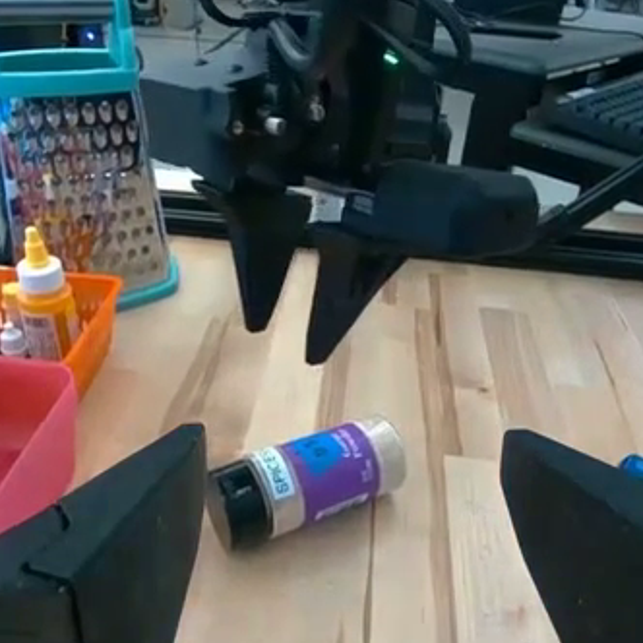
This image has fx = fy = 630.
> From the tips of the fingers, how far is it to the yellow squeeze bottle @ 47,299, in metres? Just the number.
0.34
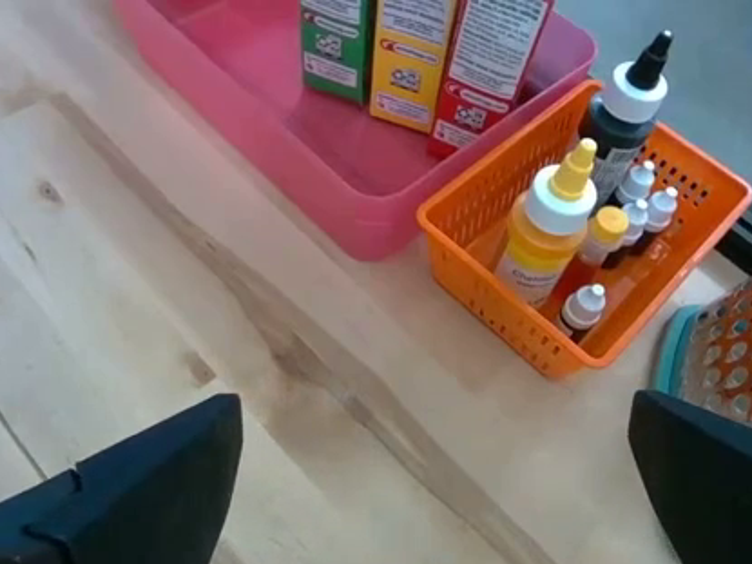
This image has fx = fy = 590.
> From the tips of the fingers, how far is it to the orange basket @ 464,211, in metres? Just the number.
0.22
